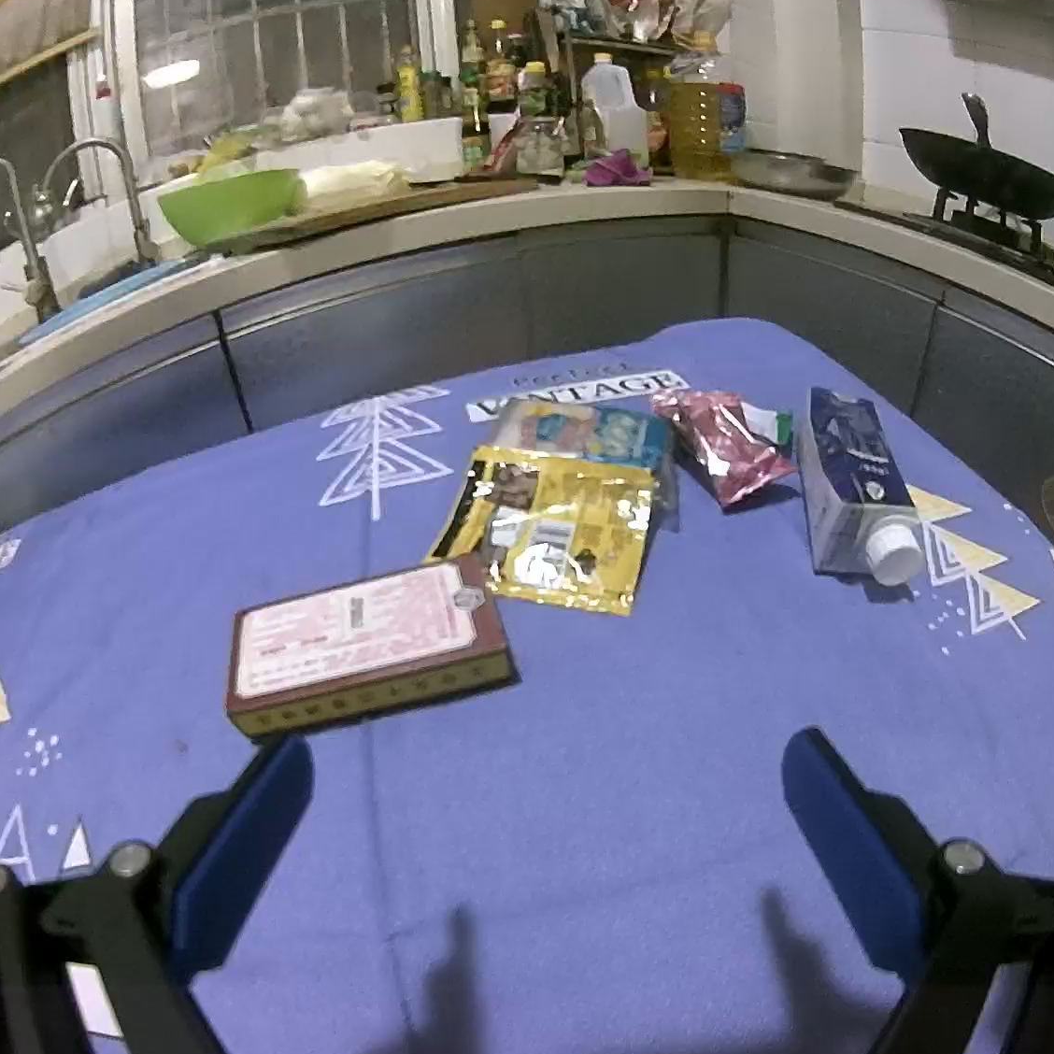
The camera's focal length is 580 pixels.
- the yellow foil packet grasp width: 3.9 inches
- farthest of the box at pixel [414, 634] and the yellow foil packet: The yellow foil packet
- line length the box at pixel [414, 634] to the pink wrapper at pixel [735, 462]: 8.0 inches
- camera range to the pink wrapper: 12.3 inches
